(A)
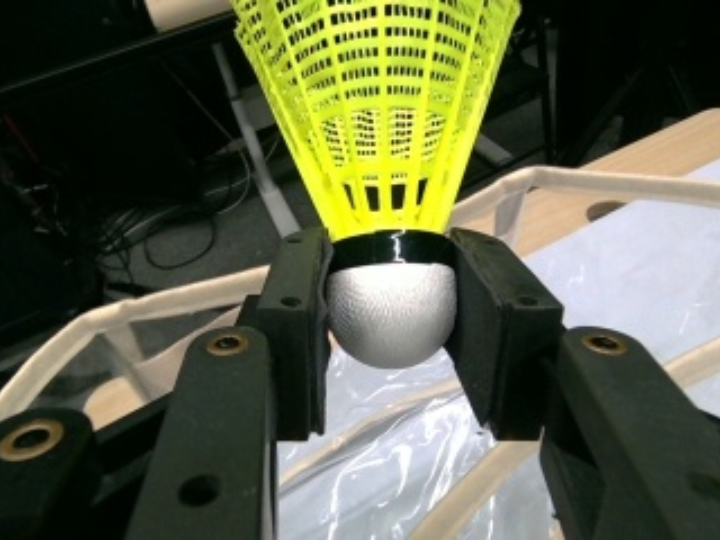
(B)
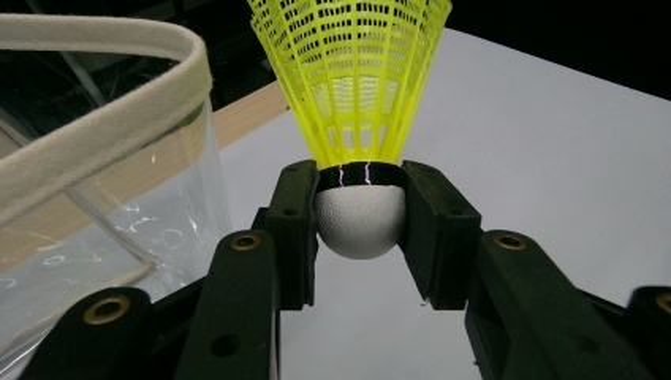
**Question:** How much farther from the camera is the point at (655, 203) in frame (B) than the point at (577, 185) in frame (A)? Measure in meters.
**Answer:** 0.072m.

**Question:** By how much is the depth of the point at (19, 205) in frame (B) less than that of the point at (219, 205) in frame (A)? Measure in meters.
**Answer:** 1.730m.

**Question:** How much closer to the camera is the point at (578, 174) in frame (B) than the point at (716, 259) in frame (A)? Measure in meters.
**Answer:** 0.107m.

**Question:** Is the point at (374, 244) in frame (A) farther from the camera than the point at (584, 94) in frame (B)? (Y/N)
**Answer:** N.

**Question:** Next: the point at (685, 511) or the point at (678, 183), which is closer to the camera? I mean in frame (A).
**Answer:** The point at (685, 511).

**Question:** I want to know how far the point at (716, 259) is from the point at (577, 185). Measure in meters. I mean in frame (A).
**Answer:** Around 0.292m.

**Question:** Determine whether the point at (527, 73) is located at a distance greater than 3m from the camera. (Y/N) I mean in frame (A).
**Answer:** N.

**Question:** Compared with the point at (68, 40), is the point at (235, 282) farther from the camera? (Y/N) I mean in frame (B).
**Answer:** N.

